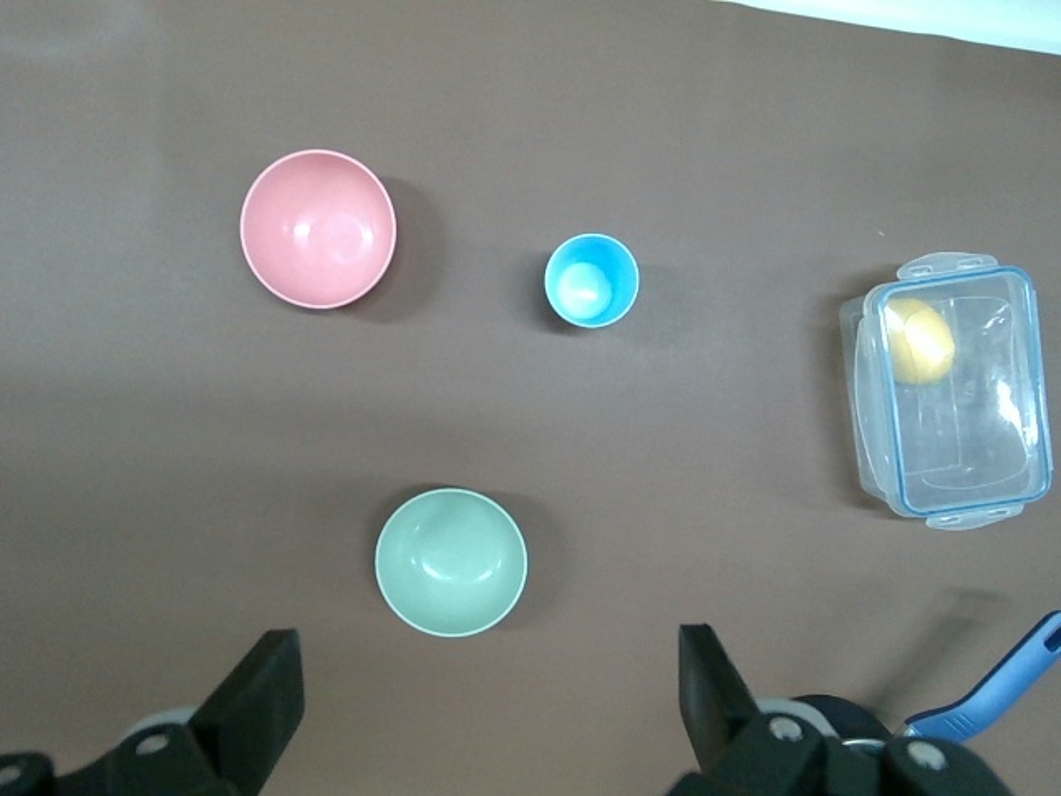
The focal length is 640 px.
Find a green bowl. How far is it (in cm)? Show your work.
Position in the image: (451, 551)
Opposite edges: (375, 562), (526, 562)
Span in pixels = 526 − 375 = 151 px
True span ≈ 14.0 cm
Depth = focal length × true span ÷ span in pixels = 640 × 14.0 ÷ 151 = 59.3 cm
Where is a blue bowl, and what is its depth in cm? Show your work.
Position in the image: (591, 274)
Opposite edges: (559, 313), (624, 248)
Span in pixels = √((624 − 559)² + (313 − 248)²) = 92 px
True span ≈ 8.6 cm
Depth = focal length × true span ÷ span in pixels = 640 × 8.6 ÷ 92 = 59.8 cm
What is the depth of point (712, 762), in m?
0.12
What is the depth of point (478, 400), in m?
0.61
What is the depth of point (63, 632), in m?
0.62
